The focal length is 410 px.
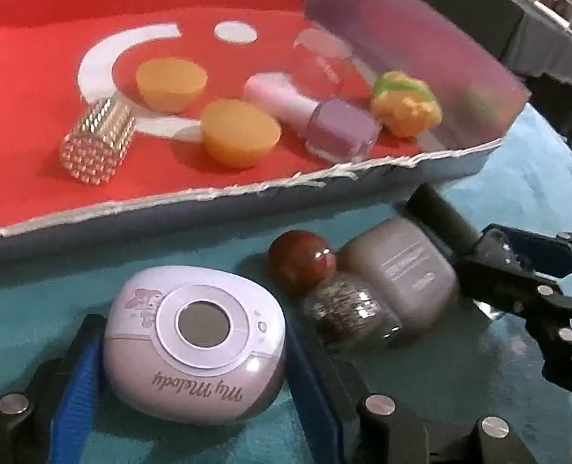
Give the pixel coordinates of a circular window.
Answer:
(204, 325)

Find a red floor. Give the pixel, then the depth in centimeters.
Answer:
(27, 75), 18.8 centimeters

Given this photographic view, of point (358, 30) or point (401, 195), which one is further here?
point (358, 30)

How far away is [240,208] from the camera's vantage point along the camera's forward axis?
14.7 cm

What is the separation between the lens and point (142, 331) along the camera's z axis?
0.093m

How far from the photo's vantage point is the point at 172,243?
0.152 metres

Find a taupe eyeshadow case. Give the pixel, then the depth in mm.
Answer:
(403, 272), 156 mm

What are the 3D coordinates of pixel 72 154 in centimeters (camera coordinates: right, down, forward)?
(-8.1, -3.0, 13.9)

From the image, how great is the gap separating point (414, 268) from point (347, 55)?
13.6 centimetres

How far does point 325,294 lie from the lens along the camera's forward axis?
0.133m

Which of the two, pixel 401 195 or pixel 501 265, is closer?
pixel 501 265

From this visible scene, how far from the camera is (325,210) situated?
0.188 meters

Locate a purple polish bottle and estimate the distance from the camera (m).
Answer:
(343, 127), 0.201 m

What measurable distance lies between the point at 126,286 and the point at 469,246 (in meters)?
0.155

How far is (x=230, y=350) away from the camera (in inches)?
3.79

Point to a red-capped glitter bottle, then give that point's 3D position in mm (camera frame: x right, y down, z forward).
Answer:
(347, 319), at (20, 27, 128)

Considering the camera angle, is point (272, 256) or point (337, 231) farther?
point (337, 231)

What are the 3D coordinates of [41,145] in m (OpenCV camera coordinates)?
(-0.110, -0.040, 0.159)

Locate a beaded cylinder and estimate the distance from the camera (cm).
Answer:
[97,137], 13.6 cm

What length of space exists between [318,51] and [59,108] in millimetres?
146

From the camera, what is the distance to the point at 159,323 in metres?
0.094

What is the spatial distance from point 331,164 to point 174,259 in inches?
3.88

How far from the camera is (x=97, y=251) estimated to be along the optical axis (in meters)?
0.140
